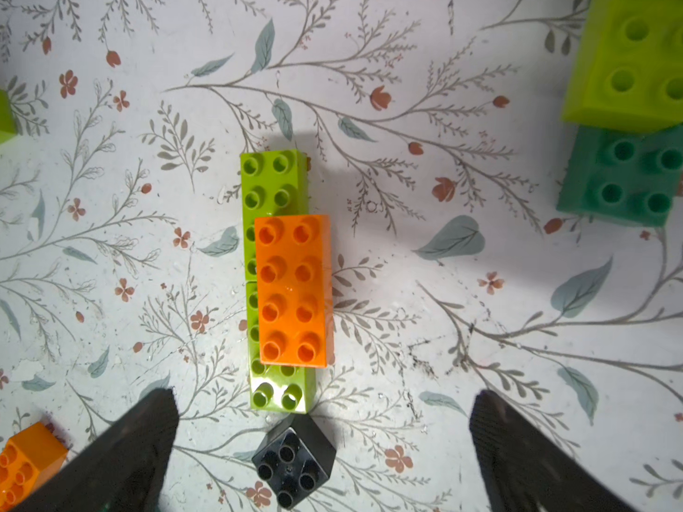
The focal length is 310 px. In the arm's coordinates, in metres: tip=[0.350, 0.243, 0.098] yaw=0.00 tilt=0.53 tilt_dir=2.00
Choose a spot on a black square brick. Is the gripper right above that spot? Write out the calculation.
Black square brick: pixel (294, 461)
Spot straight below the gripper: (360, 331)
Error right in the picture ≈ -0.033 m
Error up in the picture ≈ -0.062 m
Picture right, in the arm's axes = (cos(yaw), sin(yaw)) = (cos(0.00), sin(0.00)) = (1.000, 0.000)
Picture up, in the arm's axes = (-sin(yaw), cos(yaw)) = (0.000, 1.000)
Move = error right * picture right + error up * picture up = -0.033 * (1.000, 0.000) + (-0.062) * (0.000, 1.000) = (-0.033, -0.062) m
Target = tip + move = (0.350, 0.243) + (-0.033, -0.062) = (0.317, 0.181) m
Length of the move = sqrt((-0.033)^2 + (-0.062)^2) = 0.070 m
Lined up (within 0.02 m)? 0.070 >= 0.02, so no
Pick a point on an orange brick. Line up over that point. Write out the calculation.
Orange brick: pixel (294, 292)
Spot straight below the gripper: (360, 331)
Error right in the picture ≈ -0.025 m
Error up in the picture ≈ 0.025 m
Picture right, in the arm's axes = (cos(yaw), sin(yaw)) = (cos(0.00), sin(0.00)) = (1.000, 0.000)
Picture up, in the arm's axes = (-sin(yaw), cos(yaw)) = (0.000, 1.000)
Move = error right * picture right + error up * picture up = -0.025 * (1.000, 0.000) + 0.025 * (0.000, 1.000) = (-0.025, 0.025) m
Target = tip + move = (0.350, 0.243) + (-0.025, 0.025) = (0.325, 0.268) m
Length of the move = sqrt((-0.025)^2 + 0.025^2) = 0.035 m
Lined up before moving (within 0.02 m)? 0.035 >= 0.02, so no
